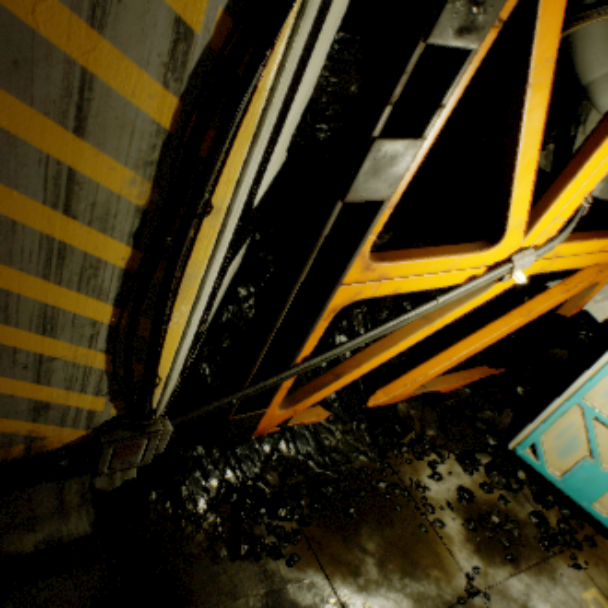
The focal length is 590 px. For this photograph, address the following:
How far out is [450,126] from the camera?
23.1 ft

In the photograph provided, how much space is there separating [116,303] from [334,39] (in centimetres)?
322

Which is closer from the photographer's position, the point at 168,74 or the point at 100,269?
the point at 168,74

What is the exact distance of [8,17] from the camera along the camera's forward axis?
2.14 metres

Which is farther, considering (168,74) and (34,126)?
(168,74)

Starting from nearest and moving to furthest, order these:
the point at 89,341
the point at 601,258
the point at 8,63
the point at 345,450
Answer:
the point at 8,63, the point at 89,341, the point at 345,450, the point at 601,258

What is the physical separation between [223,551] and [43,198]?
3908 mm

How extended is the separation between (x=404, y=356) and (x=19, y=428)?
5163 millimetres

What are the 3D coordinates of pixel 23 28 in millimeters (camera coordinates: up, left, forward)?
(1086, 1110, 2199)

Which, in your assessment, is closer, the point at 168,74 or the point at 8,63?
the point at 8,63

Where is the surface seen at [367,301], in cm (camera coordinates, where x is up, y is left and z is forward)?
(2, -72, 759)

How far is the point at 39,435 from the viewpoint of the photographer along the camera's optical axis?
4193 millimetres

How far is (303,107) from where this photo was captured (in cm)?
553

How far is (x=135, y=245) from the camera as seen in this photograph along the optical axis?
3.34 meters

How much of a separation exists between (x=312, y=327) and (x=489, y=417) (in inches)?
166

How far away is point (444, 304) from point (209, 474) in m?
2.97

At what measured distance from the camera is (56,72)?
94.2 inches

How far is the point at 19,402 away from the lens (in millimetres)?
3790

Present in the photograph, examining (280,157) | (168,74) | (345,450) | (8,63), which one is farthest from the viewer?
(345,450)

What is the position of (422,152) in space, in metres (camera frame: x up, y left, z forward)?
(1.00, -0.74, 4.19)

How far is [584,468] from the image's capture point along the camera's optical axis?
7.36m

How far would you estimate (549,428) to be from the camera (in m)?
7.53

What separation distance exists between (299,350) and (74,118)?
312 centimetres
